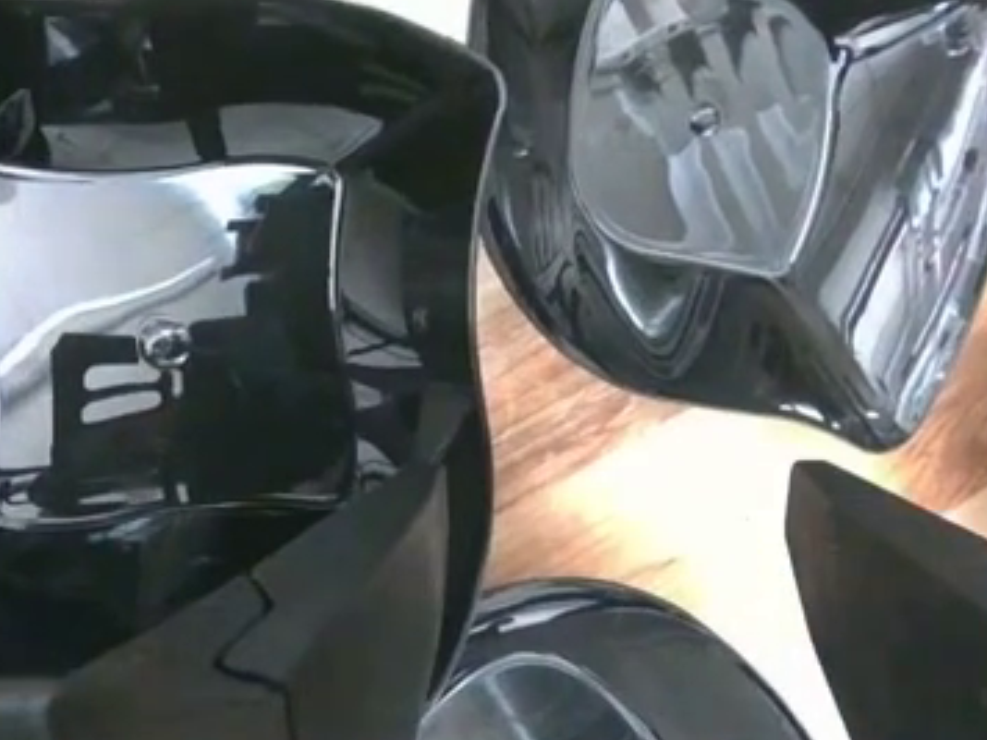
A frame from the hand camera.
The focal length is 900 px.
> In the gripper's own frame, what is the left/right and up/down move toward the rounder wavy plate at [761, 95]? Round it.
0.03 m right, then 0.04 m up.
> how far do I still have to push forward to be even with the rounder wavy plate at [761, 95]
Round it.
About 0.06 m.
